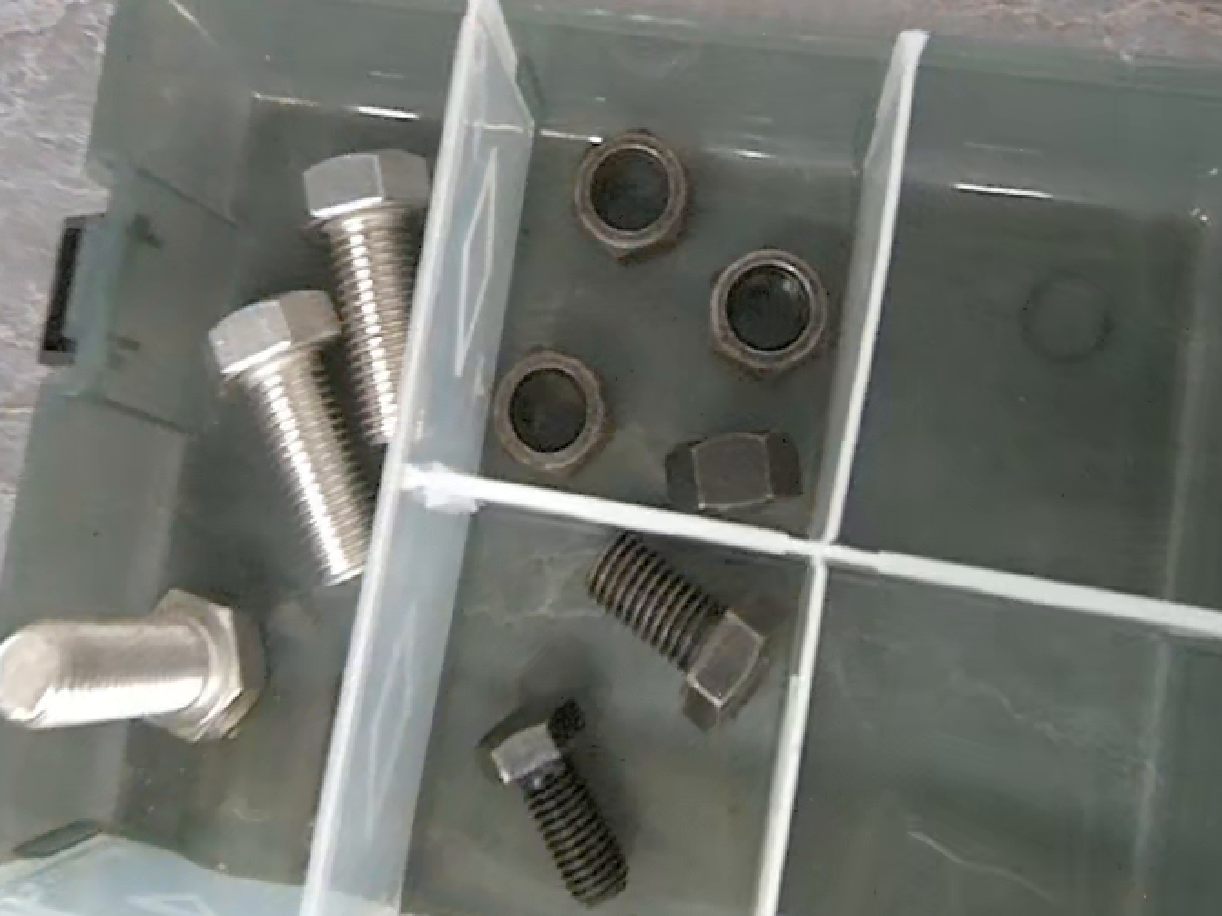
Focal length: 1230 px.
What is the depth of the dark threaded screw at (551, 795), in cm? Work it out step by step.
Actual size ≈ 3.4 cm
Endpoints: (525, 710), (584, 903)
Size in pixels = √((584 − 525)² + (903 − 710)²) = 202 px
Depth = focal length × actual size ÷ size in pixels = 1230 × 3.4 ÷ 202 = 20.7 cm
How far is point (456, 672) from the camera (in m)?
0.229
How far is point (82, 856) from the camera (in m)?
0.218
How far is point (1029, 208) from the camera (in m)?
0.221
